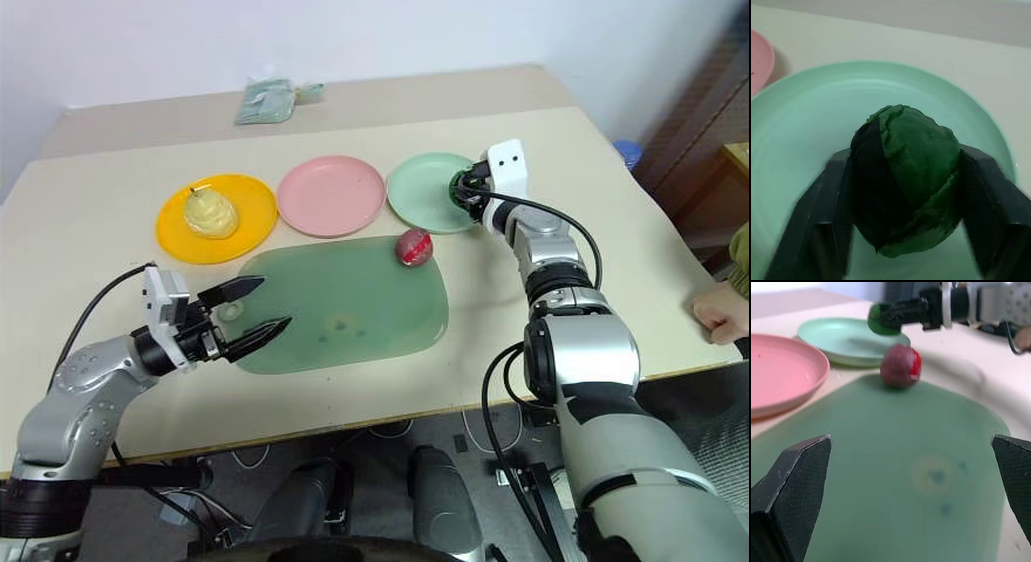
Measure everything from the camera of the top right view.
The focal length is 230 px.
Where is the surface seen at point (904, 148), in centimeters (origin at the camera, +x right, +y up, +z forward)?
(0.4, -0.3, 7.5)

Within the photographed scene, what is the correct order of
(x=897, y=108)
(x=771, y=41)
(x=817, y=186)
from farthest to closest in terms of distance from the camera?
(x=771, y=41)
(x=897, y=108)
(x=817, y=186)

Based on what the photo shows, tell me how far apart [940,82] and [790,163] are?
156mm

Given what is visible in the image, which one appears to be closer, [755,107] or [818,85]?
[755,107]

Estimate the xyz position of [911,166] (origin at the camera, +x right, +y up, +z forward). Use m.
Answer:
(0.006, -0.008, 0.072)

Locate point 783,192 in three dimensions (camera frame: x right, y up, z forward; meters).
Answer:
(-0.074, -0.036, 0.155)

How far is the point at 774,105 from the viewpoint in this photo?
186 mm

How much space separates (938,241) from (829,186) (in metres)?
0.047

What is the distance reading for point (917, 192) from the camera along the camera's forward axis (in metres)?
0.072

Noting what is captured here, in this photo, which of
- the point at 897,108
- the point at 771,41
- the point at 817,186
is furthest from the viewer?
the point at 771,41

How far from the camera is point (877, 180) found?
75 mm

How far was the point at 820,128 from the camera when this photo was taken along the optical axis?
0.195m

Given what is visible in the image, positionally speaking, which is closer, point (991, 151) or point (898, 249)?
point (898, 249)

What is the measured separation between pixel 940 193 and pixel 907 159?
15 mm

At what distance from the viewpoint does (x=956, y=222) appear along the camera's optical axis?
84 mm

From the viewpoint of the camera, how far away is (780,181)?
6.26 inches

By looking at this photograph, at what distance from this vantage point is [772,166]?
0.539ft

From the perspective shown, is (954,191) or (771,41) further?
(771,41)

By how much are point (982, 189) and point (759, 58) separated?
27.5 cm

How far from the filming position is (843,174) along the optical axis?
0.070m

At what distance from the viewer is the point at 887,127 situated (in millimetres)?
81

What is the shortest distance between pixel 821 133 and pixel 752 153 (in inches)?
2.11

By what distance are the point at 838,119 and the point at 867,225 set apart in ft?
0.449
